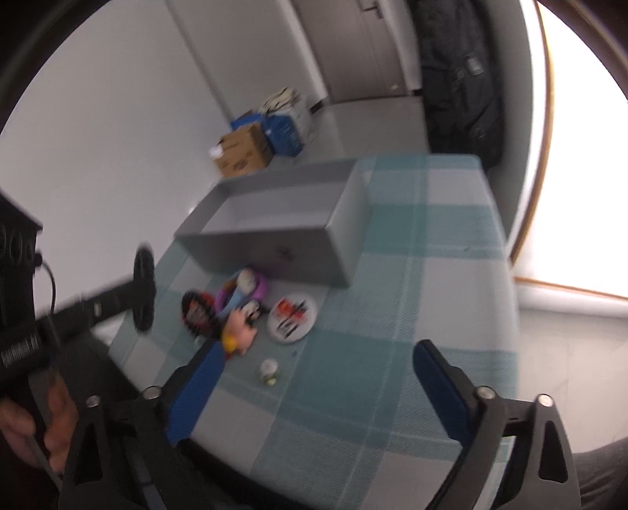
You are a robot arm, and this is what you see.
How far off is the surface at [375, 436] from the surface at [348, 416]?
22 millimeters
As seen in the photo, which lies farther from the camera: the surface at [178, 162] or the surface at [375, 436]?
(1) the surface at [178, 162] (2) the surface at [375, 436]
(1)
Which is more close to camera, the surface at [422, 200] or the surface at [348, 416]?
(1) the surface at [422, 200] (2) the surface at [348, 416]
(2)
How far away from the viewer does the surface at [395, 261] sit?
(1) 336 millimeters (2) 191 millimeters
(2)
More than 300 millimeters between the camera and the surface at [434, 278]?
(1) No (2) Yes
(1)
